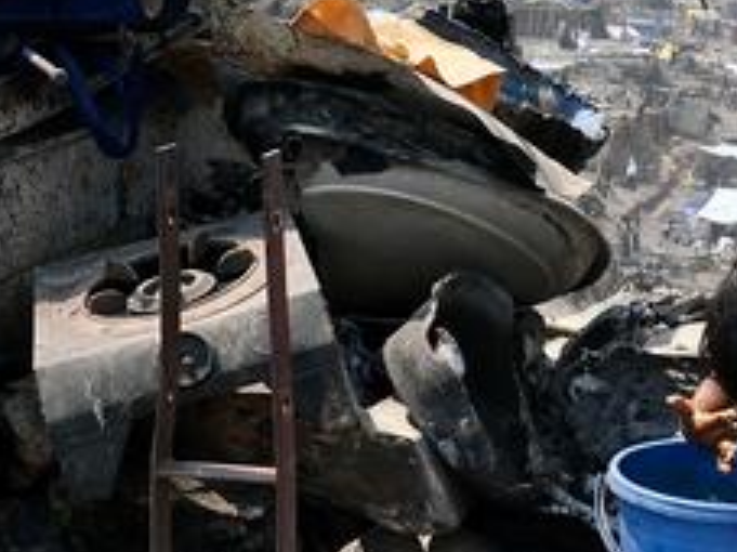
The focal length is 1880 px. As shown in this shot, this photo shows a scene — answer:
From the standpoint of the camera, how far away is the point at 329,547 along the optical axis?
347 cm

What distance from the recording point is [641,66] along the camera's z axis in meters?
37.4

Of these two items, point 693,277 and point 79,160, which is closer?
point 79,160

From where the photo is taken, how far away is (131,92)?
153 inches

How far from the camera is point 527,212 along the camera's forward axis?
151 inches

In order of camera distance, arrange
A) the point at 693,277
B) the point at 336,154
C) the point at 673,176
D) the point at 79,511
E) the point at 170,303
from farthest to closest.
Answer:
the point at 673,176 → the point at 693,277 → the point at 336,154 → the point at 79,511 → the point at 170,303

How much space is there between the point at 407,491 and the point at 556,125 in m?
1.39

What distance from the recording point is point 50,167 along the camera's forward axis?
389cm

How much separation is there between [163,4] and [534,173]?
84 cm

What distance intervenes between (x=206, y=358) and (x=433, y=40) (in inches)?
59.3

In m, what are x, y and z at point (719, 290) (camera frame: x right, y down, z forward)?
(0.55, 0.02, 2.91)

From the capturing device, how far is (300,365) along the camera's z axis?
3208 mm

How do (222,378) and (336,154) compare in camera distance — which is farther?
(336,154)

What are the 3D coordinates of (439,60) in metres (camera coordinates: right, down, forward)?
(0.16, -0.50, 4.31)

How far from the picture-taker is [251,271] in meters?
3.42

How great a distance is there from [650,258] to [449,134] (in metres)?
21.7

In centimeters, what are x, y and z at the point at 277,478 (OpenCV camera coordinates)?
(-13, 29, 269)

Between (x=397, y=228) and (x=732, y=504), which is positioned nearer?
(x=732, y=504)

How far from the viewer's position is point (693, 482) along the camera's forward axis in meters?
3.19

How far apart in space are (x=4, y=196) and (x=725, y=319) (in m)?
1.58

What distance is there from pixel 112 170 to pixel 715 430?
1627 mm

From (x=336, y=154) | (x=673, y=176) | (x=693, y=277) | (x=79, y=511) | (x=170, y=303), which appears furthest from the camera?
(x=673, y=176)

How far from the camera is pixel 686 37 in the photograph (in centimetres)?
4376
